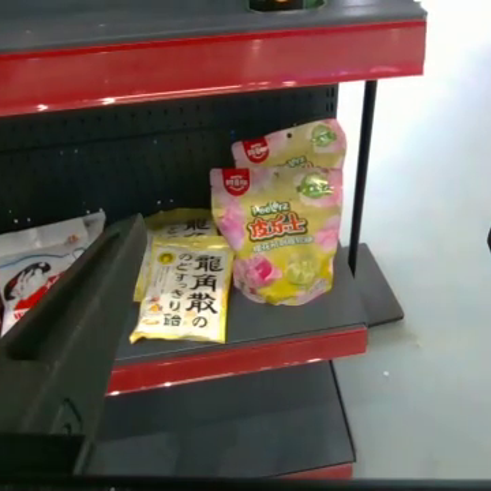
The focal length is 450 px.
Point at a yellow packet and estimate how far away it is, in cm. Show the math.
Pixel: (183, 306)
Edge pixels: (146, 289), (228, 289)
Size in pixels = 228 - 146 = 82 px
Physical size ≈ 12.0 cm
Distance from the camera = focal length · physical size / size in pixels = 450 · 12.0 / 82 = 65.9 cm
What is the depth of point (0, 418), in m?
0.07
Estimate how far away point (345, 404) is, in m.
1.04
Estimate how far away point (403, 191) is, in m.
1.55
